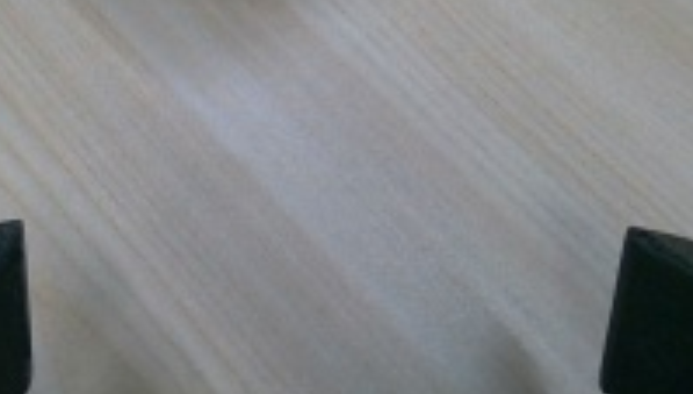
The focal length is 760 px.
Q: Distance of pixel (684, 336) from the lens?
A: Somewhere near 0.086 meters.
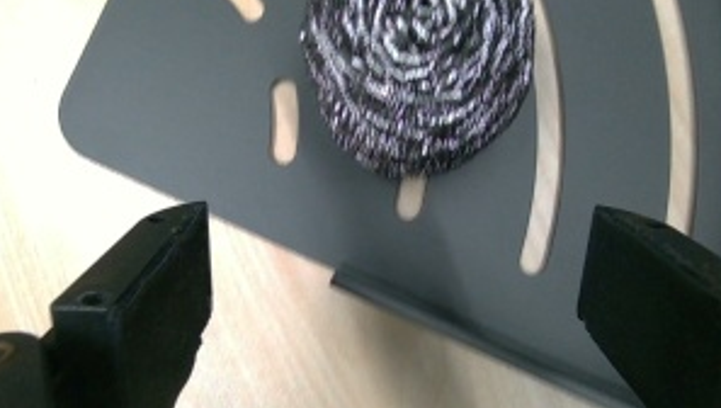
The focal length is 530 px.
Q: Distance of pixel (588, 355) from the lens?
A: Somewhere near 0.159 meters.
